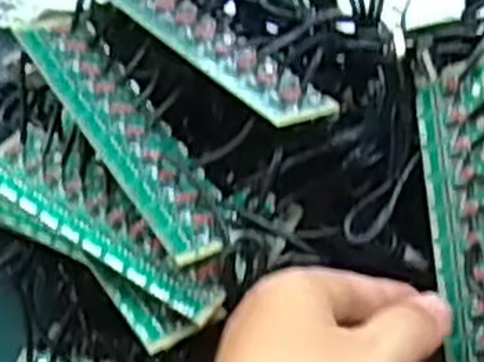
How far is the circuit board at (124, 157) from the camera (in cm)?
40.3
